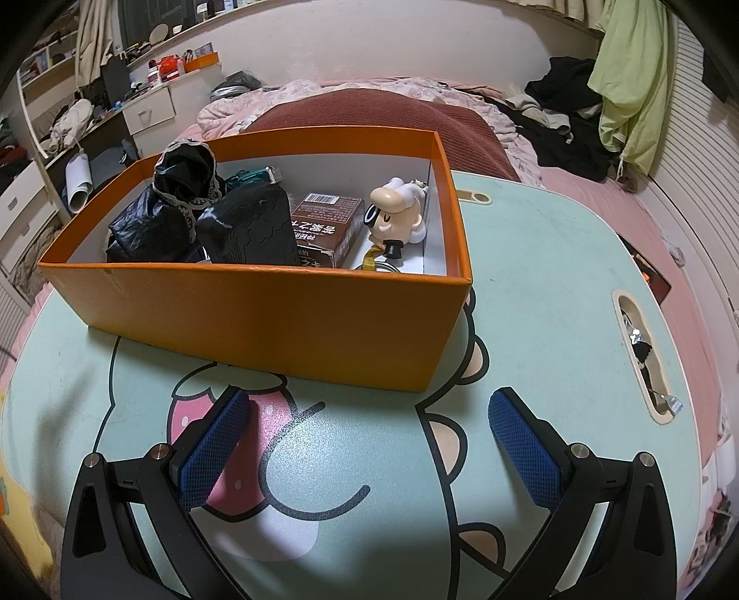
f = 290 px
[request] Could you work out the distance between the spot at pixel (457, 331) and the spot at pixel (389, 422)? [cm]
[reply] 5.7 centimeters.
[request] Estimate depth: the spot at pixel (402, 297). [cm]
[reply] 6.7 centimeters.
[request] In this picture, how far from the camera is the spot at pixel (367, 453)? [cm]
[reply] 10.0 centimeters.
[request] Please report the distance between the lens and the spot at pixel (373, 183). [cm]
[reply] 16.8 centimeters.
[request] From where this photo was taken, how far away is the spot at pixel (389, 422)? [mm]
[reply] 108 millimeters.
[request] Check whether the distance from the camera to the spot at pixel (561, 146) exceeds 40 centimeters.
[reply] Yes.
